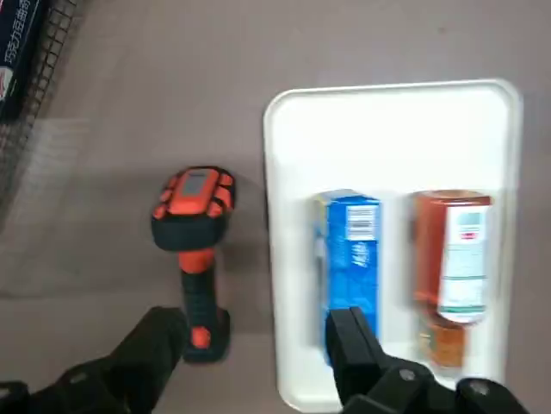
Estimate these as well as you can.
How long would a straight line from the point @ (351, 254) to the barcode scanner @ (199, 258) be? (Unit: metres) Number only.
0.145
What depth does the camera see the barcode scanner @ (199, 258) at? (Unit: metres) Number only.
0.311
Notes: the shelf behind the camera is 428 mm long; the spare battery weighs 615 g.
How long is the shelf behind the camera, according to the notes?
428 mm
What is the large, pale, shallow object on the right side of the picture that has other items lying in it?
A white tray
Would you say the white tray @ (392, 139) lies more than 0.3 meters from where the camera is? Write 1 for yes and 0 for no.
1
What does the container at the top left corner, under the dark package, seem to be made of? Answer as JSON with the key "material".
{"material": "metal mesh"}
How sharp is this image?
The image is somewhat soft and blurry, so small print is hard to read.
